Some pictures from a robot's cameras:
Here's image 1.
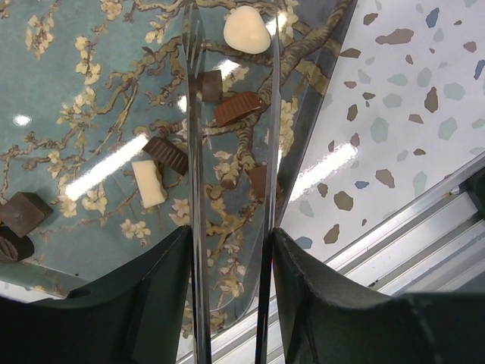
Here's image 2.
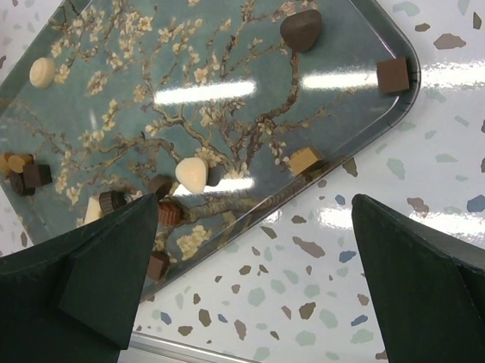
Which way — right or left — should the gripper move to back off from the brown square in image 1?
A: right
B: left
A

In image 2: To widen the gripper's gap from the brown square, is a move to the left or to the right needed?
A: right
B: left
B

